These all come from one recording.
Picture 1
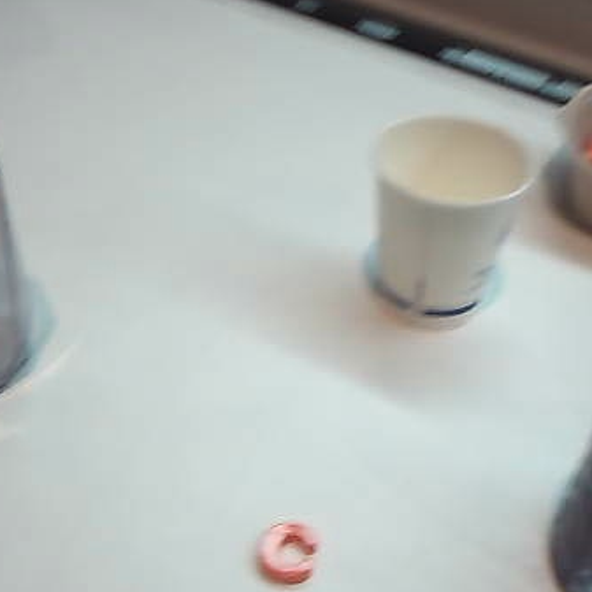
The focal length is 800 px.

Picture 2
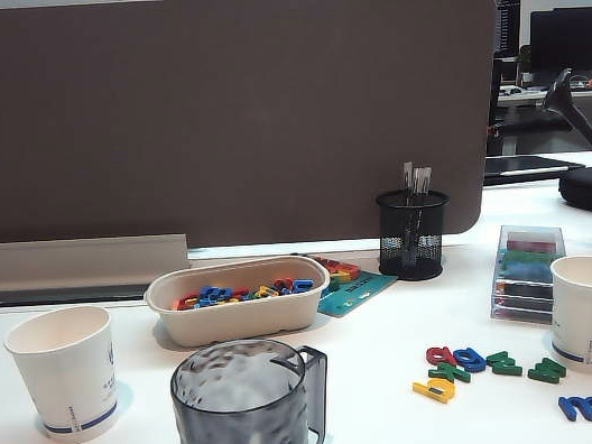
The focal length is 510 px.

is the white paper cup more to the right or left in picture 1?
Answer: Right.
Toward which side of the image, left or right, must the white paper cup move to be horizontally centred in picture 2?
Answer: Right.
